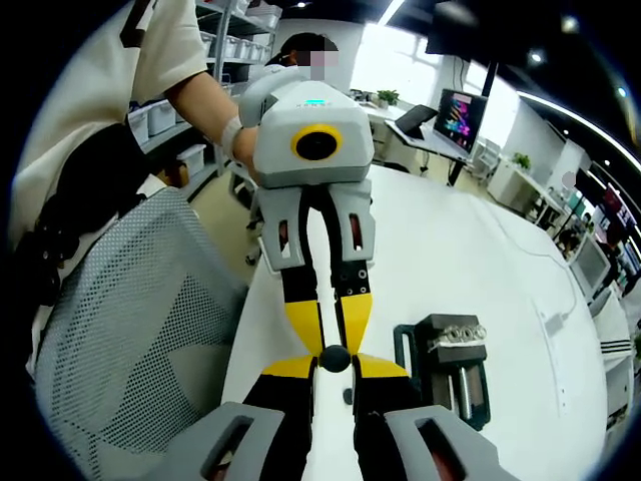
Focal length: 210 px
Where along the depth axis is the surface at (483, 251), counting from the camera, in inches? 15.7
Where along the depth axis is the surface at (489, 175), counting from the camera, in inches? 117.8
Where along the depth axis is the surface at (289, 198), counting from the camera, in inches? 5.6
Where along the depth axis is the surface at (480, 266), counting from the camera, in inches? 14.2
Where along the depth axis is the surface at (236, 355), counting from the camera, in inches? 7.6
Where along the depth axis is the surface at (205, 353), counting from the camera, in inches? 7.8
